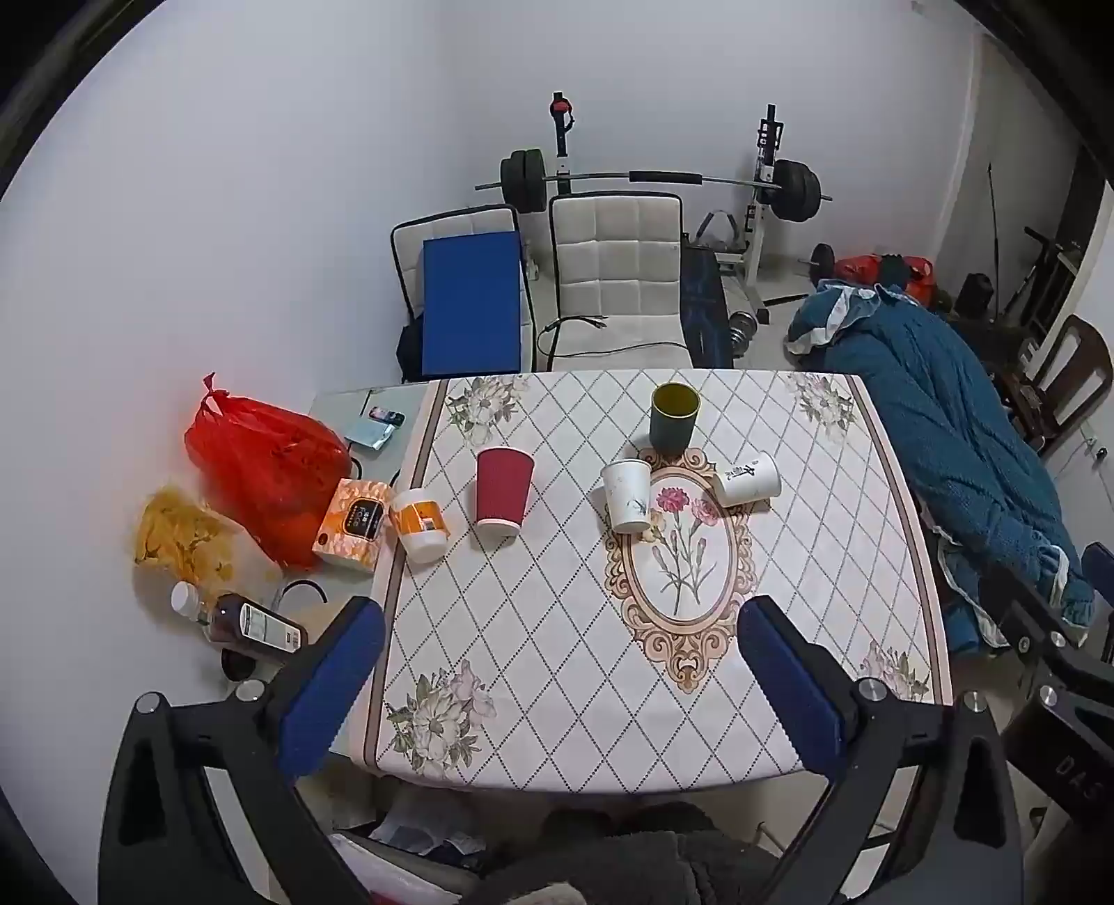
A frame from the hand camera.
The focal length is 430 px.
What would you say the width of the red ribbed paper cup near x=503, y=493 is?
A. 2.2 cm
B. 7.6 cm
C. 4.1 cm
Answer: B. 7.6 cm
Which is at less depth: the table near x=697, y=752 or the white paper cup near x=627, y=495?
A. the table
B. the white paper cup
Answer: A. the table
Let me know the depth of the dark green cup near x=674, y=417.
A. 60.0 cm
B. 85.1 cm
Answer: A. 60.0 cm
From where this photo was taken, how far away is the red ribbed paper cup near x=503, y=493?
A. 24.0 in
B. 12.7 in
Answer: A. 24.0 in
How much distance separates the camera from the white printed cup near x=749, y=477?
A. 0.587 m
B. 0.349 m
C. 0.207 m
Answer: A. 0.587 m
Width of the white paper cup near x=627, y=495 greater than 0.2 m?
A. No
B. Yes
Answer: A. No
